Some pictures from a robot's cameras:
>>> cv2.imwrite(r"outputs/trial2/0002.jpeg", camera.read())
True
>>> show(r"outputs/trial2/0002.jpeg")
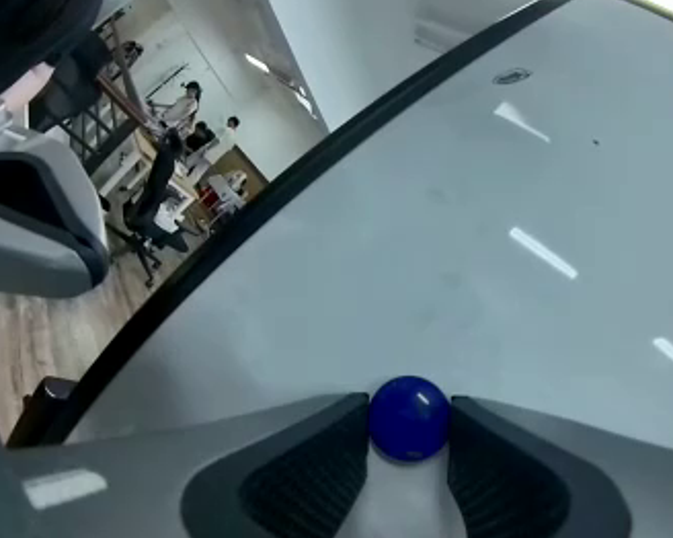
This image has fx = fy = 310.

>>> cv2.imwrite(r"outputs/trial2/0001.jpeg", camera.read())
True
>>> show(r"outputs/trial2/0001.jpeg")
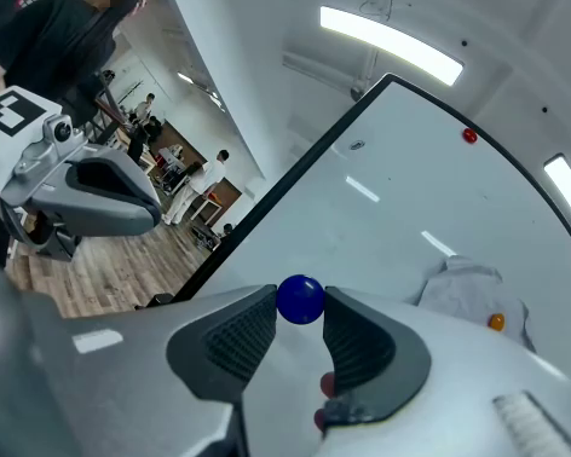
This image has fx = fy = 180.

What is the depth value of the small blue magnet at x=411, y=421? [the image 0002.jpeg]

10 centimetres

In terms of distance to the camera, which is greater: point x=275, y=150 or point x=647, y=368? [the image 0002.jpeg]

Point x=275, y=150

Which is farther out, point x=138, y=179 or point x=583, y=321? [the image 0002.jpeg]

Point x=138, y=179

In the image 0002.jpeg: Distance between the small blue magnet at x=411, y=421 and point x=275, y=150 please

544 centimetres

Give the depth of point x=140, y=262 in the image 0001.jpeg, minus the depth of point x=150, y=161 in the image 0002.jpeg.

-62 centimetres

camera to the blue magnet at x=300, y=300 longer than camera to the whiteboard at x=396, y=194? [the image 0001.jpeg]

No

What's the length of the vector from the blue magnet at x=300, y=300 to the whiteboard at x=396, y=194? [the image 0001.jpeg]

20 centimetres

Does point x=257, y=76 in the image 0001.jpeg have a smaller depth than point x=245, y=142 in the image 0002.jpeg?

Yes

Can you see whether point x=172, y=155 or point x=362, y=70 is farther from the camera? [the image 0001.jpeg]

Point x=172, y=155

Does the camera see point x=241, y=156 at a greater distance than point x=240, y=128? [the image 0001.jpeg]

Yes

